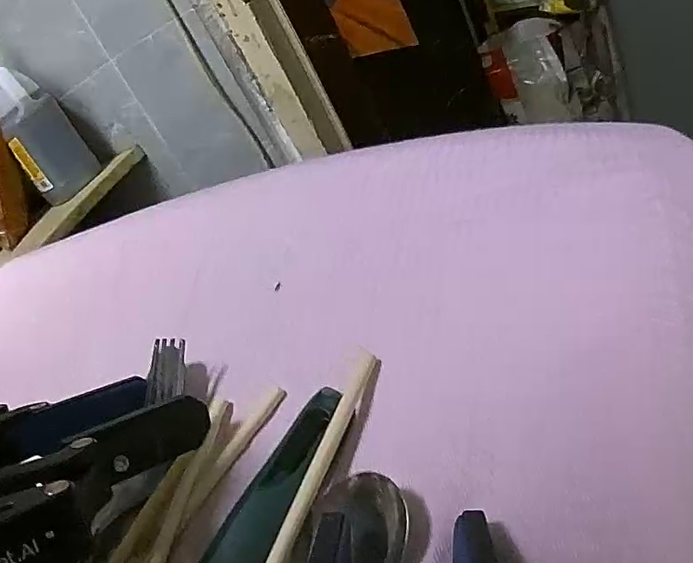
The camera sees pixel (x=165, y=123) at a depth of 64 cm.
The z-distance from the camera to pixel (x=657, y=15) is 63 cm.
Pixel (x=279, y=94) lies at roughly 58 cm from the camera.
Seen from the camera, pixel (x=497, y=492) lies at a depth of 11 cm.
